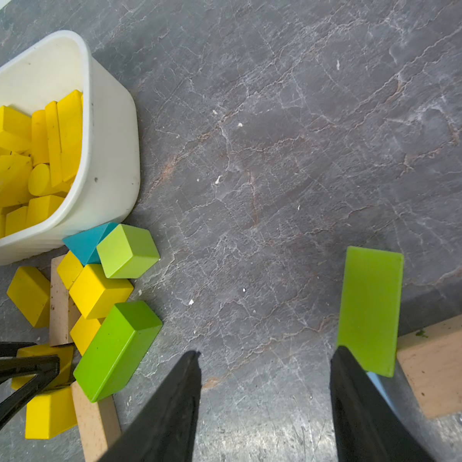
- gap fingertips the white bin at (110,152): 193 millimetres
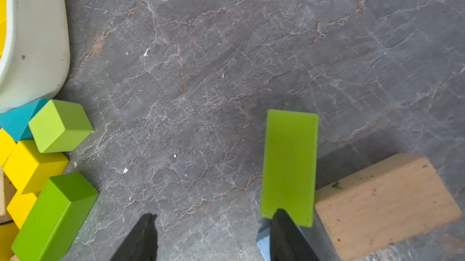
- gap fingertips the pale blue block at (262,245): 73 millimetres
